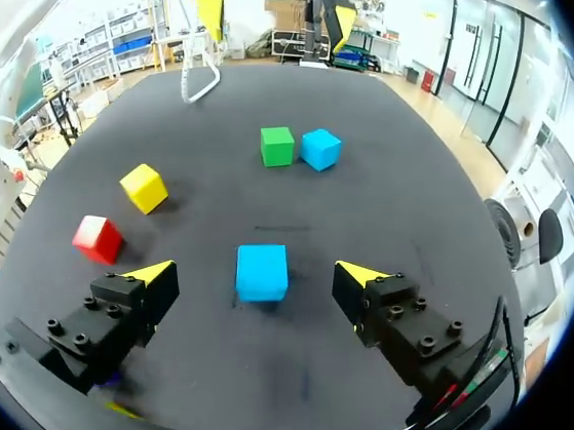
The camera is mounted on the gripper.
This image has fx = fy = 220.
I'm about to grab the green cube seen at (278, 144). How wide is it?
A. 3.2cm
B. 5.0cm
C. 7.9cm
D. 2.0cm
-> A.
